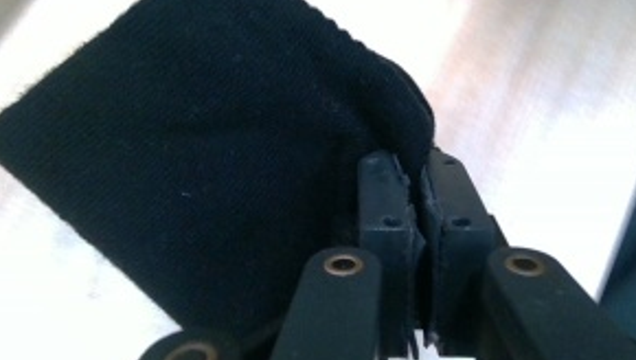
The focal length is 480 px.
How far does the camera sit from the spot at pixel x=60, y=113? Tell me briefly.
It's about 10.7 centimetres away.
How far does the camera sit from the spot at pixel x=544, y=161? Tell me briefly.
It's about 14.6 centimetres away.
How far does the camera sit from the spot at pixel x=569, y=77? Tell me briefly.
It's about 15.1 centimetres away.
How far does the camera sit from the spot at pixel x=424, y=1? Tell me briefly.
It's about 15.0 centimetres away.
How far does the camera sit from the spot at pixel x=202, y=290? Tell me briefly.
It's about 10.7 centimetres away.
